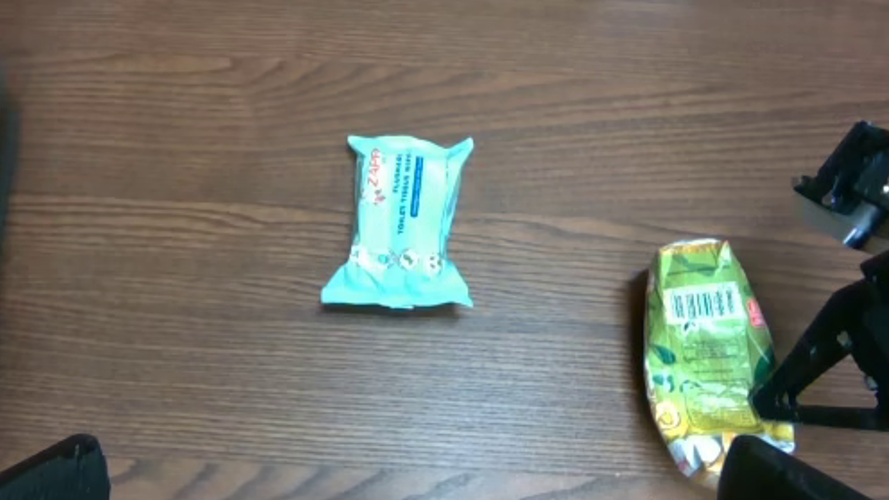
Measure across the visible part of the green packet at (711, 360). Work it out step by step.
Physical size: about 6.7 cm
Opposite edges: (646, 376), (771, 346)
Apparent size = sqrt((771 - 646)^2 + (376 - 346)^2) = 129 px
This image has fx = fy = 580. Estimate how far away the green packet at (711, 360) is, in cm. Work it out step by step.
Distance = focal length * physical size / apparent size = 580 * 6.7 / 129 = 30.1 cm
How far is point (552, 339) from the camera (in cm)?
35.5
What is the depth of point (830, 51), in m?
0.458
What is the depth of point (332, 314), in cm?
35.7
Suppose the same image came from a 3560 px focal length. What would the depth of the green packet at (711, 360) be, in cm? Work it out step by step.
Distance = focal length * physical size / apparent size = 3560 * 6.7 / 129 = 184.9 cm
